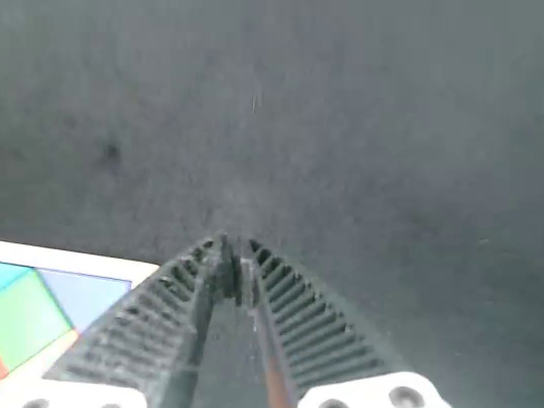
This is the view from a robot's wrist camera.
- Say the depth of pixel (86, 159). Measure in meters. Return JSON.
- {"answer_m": 0.241}
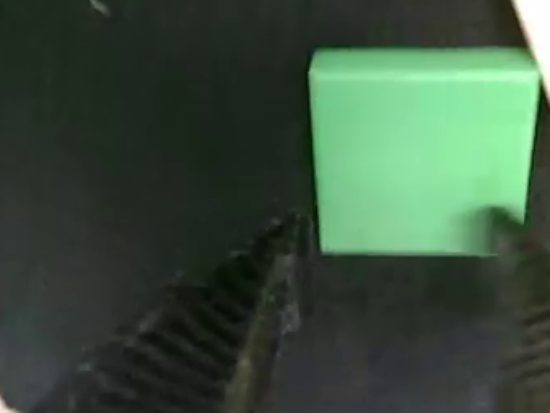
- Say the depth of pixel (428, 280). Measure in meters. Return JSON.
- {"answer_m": 0.145}
